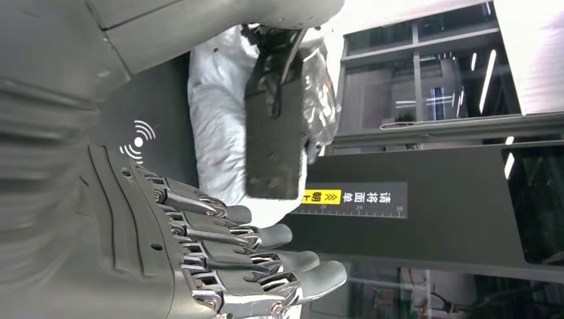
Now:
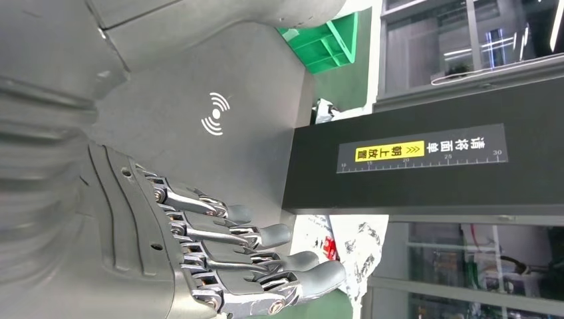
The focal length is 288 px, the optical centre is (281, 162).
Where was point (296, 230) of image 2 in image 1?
hidden
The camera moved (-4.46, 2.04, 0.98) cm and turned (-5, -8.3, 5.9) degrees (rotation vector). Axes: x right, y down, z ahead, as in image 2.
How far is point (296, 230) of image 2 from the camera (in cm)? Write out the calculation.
Same point in image 1: hidden, so can't triangulate
Depth by eye ~ 47.4 cm
